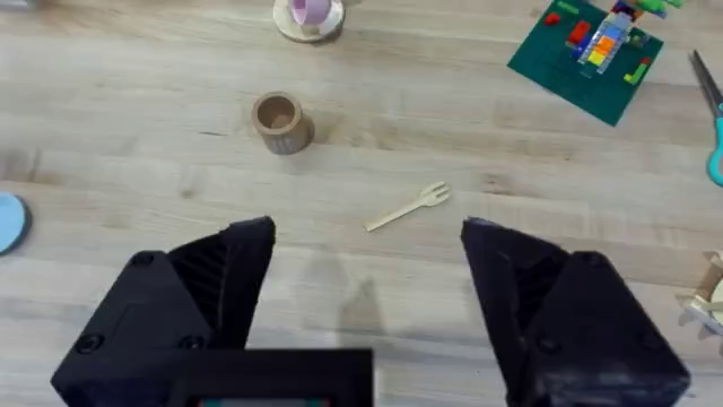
Query: the depth at the container near column 278, row 120 (inches)? Leave out the unit.
Result: 20.1
Query: In this picture, how far from the camera is the spot at column 591, row 63 (inches)? Leave out the unit.
Result: 19.1
Query: the depth at the fork near column 409, row 208 (inches)? Leave out the unit.
Result: 19.5
Query: Estimate how far from the lens the spot at column 312, row 289 is. (Unit: inches) Leave out the unit.
Result: 18.6
Query: please estimate depth for the spot at column 298, row 182
(Unit: inches) Leave out the unit.
Result: 20.2
Query: How far from the fork near column 409, row 208 is the container near column 278, row 120 (inches)? Leave out the unit.
Result: 7.7
Query: Give me the range from the camera to the spot at column 687, row 294. (Unit: inches) Leave out the unit.
Result: 18.4
Query: distance from camera to the spot at column 650, row 185 (inches)? Leave out the unit.
Result: 20.0
